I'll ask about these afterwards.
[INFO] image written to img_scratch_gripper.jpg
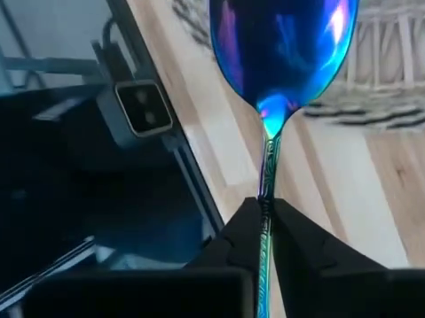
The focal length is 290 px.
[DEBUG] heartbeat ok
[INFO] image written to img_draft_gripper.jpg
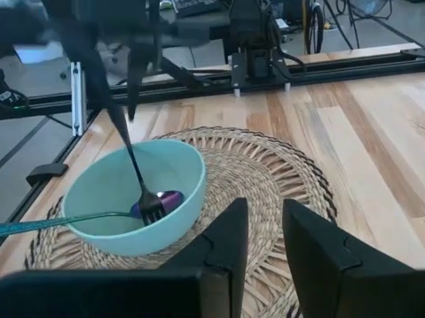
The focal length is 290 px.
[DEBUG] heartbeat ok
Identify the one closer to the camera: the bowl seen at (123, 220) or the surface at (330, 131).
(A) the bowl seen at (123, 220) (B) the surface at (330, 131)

A

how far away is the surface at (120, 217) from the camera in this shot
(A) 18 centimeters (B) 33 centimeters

B

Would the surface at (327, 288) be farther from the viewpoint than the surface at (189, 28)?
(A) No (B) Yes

A

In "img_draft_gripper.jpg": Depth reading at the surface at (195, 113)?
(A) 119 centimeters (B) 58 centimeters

B

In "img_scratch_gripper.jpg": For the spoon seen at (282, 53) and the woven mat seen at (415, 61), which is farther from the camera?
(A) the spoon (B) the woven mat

B

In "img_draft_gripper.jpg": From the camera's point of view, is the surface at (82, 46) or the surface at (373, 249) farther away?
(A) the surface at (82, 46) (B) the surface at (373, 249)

A

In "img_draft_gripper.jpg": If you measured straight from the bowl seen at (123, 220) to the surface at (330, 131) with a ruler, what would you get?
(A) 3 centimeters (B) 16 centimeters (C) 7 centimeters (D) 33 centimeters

D

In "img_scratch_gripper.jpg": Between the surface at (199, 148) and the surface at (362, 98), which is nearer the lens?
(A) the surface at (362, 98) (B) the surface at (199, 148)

A

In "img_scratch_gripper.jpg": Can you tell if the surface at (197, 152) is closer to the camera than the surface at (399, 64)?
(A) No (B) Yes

A

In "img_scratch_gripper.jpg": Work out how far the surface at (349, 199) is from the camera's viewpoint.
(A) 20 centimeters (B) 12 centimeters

A

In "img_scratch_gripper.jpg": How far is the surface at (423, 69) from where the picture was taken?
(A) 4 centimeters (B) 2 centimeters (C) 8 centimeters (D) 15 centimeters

D

